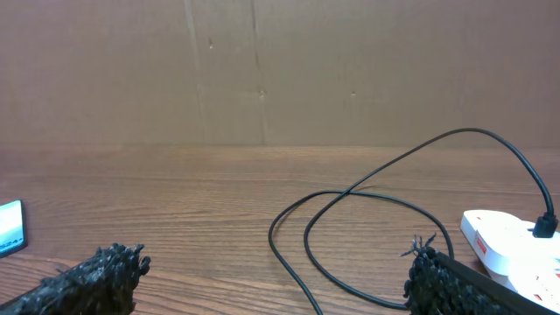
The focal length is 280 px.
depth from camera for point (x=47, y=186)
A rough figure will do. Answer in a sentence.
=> Relative to the camera, point (x=47, y=186) sits at a depth of 56 centimeters.
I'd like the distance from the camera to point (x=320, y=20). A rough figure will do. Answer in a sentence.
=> The range from the camera to point (x=320, y=20) is 54 centimeters.
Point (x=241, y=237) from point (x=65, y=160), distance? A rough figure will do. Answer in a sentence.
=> The 3D distance between point (x=241, y=237) and point (x=65, y=160) comes to 56 centimeters.
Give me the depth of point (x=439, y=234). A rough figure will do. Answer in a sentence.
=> Point (x=439, y=234) is at a depth of 36 centimeters.
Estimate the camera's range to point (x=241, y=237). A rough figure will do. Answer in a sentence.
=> From the viewpoint of this photo, point (x=241, y=237) is 38 centimeters away.
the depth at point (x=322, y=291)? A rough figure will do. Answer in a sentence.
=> Point (x=322, y=291) lies at roughly 30 centimeters from the camera.
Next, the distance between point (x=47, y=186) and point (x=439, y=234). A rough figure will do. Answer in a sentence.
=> The 3D distance between point (x=47, y=186) and point (x=439, y=234) comes to 70 centimeters.
